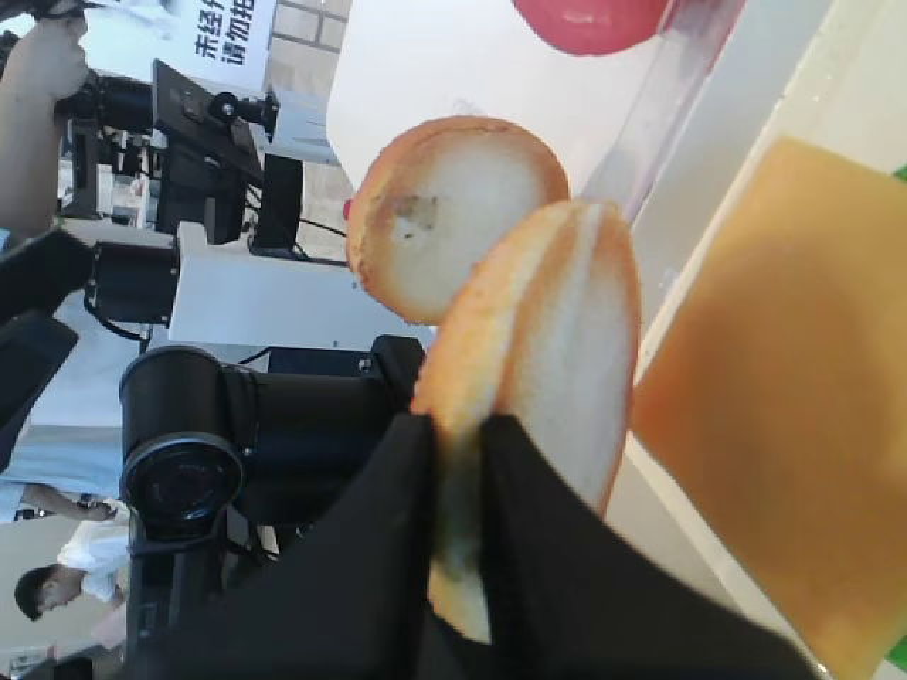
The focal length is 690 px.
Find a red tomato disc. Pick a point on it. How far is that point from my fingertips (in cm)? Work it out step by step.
Where the fingertips would meet: at (455, 459), depth ≈ 12.2 cm
Red tomato disc: at (577, 27), depth ≈ 23.8 cm
Ahead = object depth - fingertip depth = 23.8 - 12.2 = 11.6 cm
Right of the fingertips ≈ 4.1 cm
Down from the fingertips ≈ -12.4 cm
Distance = √(ahead² + right² + down²) = √(11.6² + 4.1² + (-12.4)²) = 17.5 cm
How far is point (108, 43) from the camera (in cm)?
239.7
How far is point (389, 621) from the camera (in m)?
0.062
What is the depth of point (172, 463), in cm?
36.9
